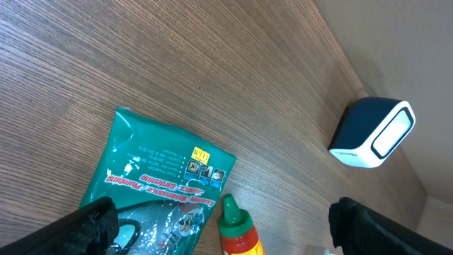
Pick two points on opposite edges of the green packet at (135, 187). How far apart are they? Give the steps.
Physical span: about 12.8 cm
Edges: (95, 172), (210, 216)
Span in pixels = sqrt((210 - 95)^2 + (216 - 172)^2) = 123 px
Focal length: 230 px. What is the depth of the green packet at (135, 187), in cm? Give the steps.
Depth = focal length * physical span / span in pixels = 230 * 12.8 / 123 = 23.9 cm
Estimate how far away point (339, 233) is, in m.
0.10
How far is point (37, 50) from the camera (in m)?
0.17
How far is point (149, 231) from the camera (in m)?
0.22
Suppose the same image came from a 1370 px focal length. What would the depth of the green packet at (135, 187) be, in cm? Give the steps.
Depth = focal length * physical span / span in pixels = 1370 * 12.8 / 123 = 142.6 cm
